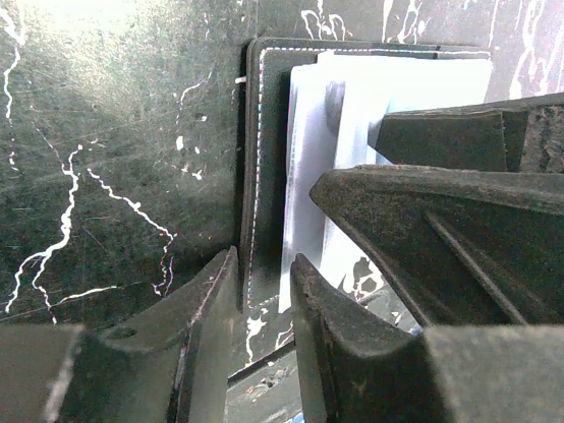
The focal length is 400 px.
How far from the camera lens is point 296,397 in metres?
0.24

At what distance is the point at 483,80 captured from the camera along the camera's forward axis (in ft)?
0.68

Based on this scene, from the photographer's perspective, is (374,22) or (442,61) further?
(442,61)

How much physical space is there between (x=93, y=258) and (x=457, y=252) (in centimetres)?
10.2

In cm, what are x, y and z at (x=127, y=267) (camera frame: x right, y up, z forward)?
(-4.8, -1.8, 12.2)

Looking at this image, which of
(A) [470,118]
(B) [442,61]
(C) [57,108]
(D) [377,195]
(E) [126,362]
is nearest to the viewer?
(E) [126,362]

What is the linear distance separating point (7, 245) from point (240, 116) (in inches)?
2.96

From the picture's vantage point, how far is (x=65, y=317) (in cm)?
11.5

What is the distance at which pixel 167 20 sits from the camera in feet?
0.33

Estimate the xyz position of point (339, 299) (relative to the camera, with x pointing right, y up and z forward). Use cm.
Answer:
(1.4, -2.1, 9.7)

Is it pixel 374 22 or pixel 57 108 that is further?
pixel 374 22

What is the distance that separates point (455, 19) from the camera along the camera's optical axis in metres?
0.19

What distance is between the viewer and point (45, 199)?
0.323ft

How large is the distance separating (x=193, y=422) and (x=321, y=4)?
0.13 m

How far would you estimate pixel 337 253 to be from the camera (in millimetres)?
182

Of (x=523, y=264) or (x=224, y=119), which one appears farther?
(x=224, y=119)

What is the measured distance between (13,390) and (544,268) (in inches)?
4.34

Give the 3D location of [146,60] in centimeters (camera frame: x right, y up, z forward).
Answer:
(-3.5, 3.9, 10.2)

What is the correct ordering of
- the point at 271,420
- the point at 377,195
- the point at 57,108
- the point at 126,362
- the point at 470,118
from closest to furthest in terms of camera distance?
the point at 126,362 → the point at 57,108 → the point at 377,195 → the point at 470,118 → the point at 271,420

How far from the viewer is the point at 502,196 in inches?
3.76

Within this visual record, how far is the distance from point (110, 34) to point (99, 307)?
0.08 metres

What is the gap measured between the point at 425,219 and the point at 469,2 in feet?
0.45

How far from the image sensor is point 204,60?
11.3 centimetres
